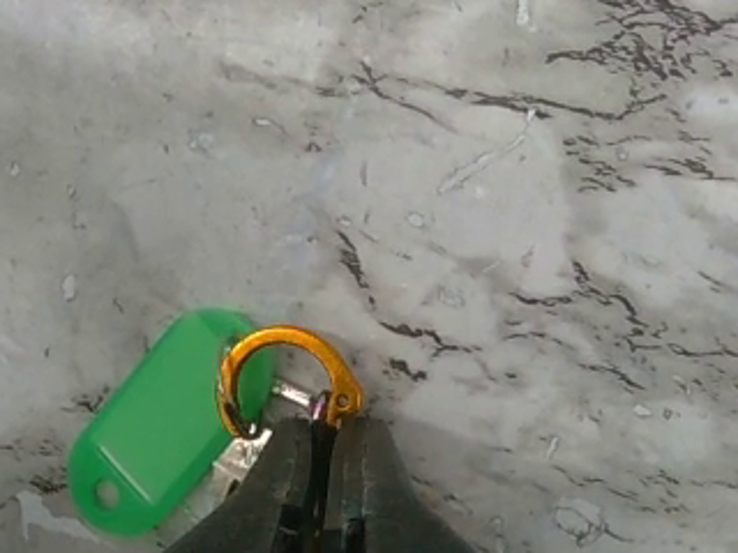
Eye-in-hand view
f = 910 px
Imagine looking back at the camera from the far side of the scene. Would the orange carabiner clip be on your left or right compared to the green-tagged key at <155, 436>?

Left.

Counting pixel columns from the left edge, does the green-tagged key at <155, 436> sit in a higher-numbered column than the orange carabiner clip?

No.

